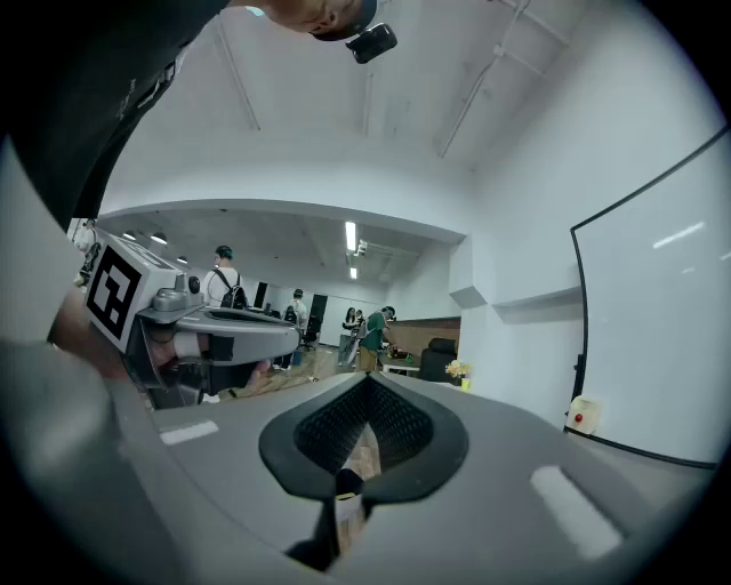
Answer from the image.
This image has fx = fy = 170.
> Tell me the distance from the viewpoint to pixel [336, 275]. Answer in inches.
213.3
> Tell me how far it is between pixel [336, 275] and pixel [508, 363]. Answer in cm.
491.9
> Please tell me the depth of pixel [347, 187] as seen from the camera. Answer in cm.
150.6
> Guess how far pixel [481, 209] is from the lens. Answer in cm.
152.4
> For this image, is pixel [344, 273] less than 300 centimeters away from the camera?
No.
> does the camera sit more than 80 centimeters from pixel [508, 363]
Yes.
